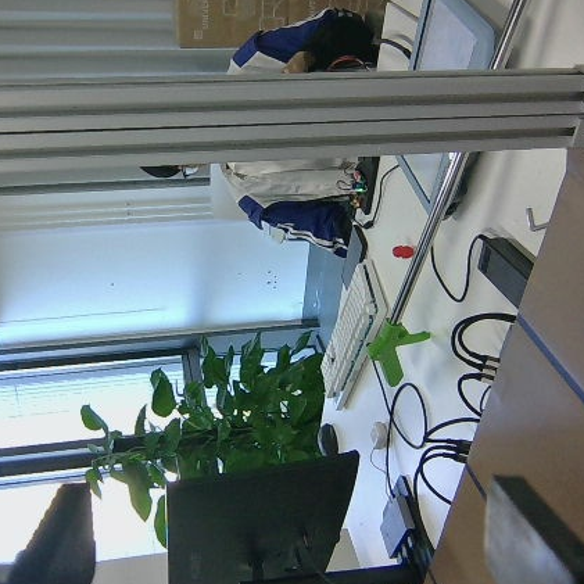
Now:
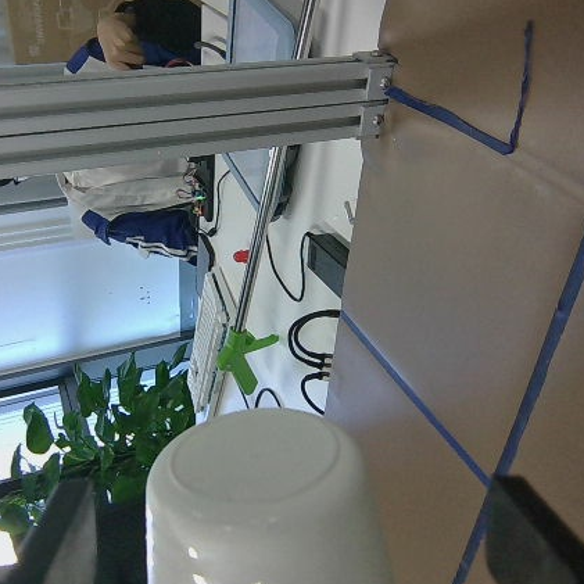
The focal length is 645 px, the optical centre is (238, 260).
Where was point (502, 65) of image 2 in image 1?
out of view
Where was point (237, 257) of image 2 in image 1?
[397, 252]
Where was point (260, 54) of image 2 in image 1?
[452, 56]
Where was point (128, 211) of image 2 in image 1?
[282, 199]
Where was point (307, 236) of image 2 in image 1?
[479, 238]
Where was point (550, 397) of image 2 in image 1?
out of view
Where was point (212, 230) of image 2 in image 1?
[369, 224]
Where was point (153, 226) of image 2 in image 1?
[303, 215]
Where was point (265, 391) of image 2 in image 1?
[407, 386]
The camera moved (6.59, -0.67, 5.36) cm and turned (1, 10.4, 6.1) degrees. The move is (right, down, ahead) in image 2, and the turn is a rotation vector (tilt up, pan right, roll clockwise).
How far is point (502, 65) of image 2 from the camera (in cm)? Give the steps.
Same point in image 1: out of view, so can't triangulate
Depth by eye ≈ 41.4 cm
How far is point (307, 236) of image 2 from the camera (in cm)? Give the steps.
Same point in image 1: (479, 238)
Lens distortion: small
Without the rotation = (479, 238) rotated by (-1, -10.4, -6.1) degrees = (350, 232)
Disparity in x = 350 - 307 = 43 px
Pixels from centre = 350 - 238 = 112 px
Depth = (focal length × move right - pixels from centre × move ahead) / disparity = (645 × 6.59 - 112 × 5.36) / 43 = (4250.55 - 600.32) / 43 = 3650.23 / 43 = 84.9 cm
